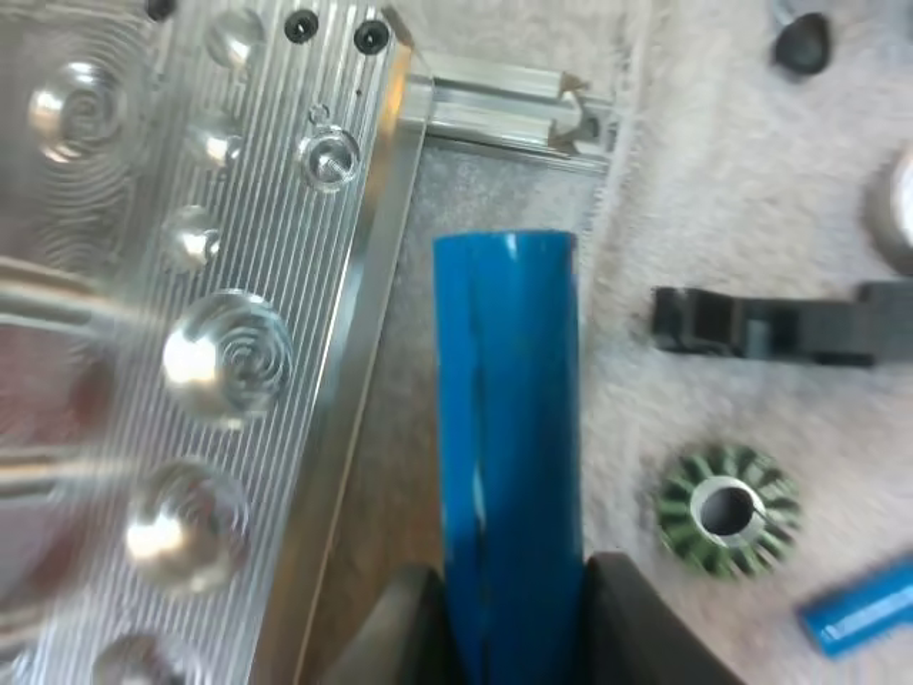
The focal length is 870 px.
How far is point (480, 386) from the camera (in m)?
0.08
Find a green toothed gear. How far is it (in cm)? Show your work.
Position in the image: (728, 505)
Edges: (658, 511), (801, 511)
Size in pixels = 801 - 658 = 143 px
Actual size ~ 3.8 cm
Distance from the camera = focal length * actual size / size in pixels = 870 * 3.8 / 143 = 23.1 cm
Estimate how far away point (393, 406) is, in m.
0.29
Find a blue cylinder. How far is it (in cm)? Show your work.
Position in the image: (873, 607)
Edges: (855, 586), (878, 635)
Size in pixels = sqrt((878 - 855)**2 + (635 - 586)**2) = 54 px
Actual size ~ 1.6 cm
Distance from the camera = focal length * actual size / size in pixels = 870 * 1.6 / 54 = 25.8 cm
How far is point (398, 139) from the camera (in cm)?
25.1
